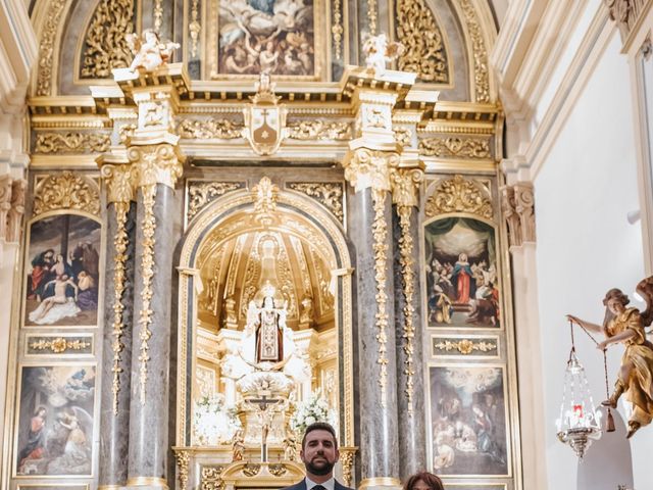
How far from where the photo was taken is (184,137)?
1855 cm

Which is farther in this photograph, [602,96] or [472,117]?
[472,117]

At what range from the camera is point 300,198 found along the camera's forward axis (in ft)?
61.2

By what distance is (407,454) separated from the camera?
56.9 feet

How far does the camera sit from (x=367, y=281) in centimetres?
1775

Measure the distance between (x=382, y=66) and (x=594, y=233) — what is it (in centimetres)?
500

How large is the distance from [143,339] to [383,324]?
3.32m

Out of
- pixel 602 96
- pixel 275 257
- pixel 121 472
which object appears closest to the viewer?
pixel 602 96

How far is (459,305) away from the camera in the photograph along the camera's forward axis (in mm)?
18438

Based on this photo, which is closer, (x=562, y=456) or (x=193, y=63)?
(x=562, y=456)

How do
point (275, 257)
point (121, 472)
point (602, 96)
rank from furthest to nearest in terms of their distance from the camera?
point (275, 257) > point (121, 472) > point (602, 96)

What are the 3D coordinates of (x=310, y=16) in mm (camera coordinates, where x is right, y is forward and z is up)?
(-247, 19641, 3559)

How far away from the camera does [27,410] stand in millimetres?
17688

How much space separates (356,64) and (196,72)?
8.06 ft

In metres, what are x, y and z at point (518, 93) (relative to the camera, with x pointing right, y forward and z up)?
(2.81, 18.39, 2.21)

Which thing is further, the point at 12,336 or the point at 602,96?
the point at 12,336

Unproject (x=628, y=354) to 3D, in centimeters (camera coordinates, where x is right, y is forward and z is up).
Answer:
(271, 1133, -99)

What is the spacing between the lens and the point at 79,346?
17938 mm

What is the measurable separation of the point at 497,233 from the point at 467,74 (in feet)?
8.49

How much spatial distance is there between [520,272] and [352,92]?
141 inches

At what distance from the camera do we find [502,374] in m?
18.2

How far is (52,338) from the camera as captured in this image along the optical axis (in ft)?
58.9

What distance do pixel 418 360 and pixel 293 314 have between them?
357 centimetres
